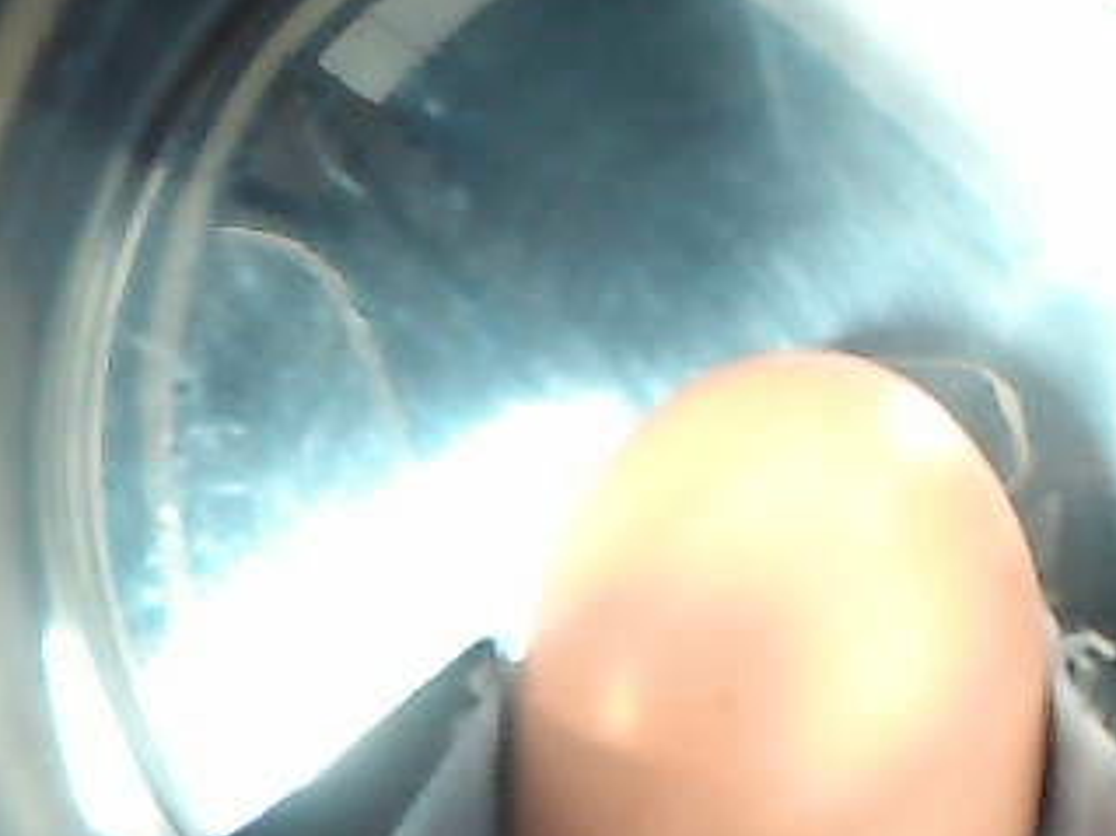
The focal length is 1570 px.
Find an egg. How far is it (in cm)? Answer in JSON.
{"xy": [778, 711], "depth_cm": 10.5}
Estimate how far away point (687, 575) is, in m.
0.109
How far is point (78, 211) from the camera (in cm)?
16.0
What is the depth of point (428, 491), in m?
0.166
